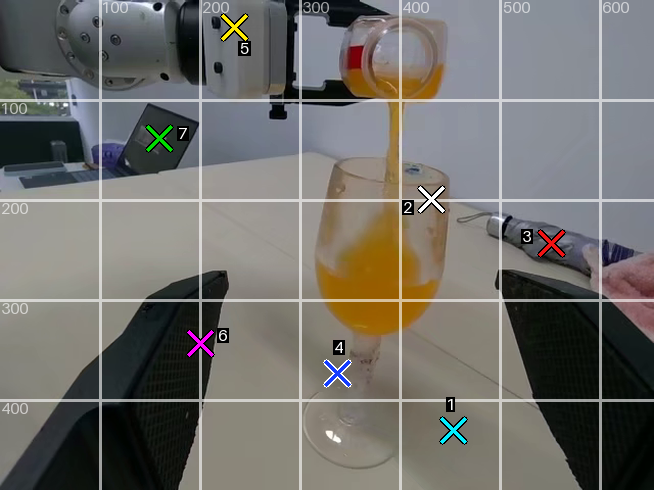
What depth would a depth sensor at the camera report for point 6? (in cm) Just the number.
8.4

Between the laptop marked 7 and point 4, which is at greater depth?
laptop marked 7

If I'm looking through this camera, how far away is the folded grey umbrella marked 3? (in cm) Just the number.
53.1

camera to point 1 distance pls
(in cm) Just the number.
27.2

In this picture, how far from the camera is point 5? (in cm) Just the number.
20.3

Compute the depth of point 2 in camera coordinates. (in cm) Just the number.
19.9

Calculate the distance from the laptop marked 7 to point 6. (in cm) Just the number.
118.7

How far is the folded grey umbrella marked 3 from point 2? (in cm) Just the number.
41.7

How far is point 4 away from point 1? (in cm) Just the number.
9.2

